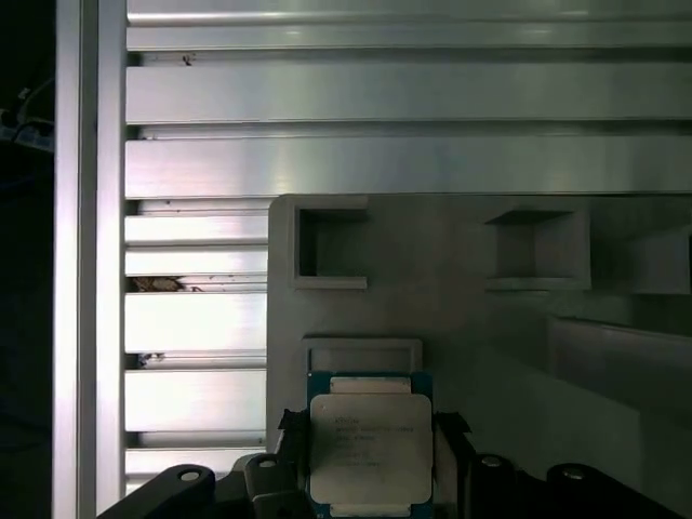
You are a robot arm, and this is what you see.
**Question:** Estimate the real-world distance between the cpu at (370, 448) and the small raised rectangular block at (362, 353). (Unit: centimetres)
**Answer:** around 6.2 centimeters

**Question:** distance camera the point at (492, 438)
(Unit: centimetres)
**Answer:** around 21.3 centimeters

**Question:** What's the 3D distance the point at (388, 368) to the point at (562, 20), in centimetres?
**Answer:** around 20.7 centimeters

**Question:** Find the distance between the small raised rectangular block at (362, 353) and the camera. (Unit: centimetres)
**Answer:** around 20.2 centimeters

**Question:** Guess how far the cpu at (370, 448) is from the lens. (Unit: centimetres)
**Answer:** around 14.3 centimeters

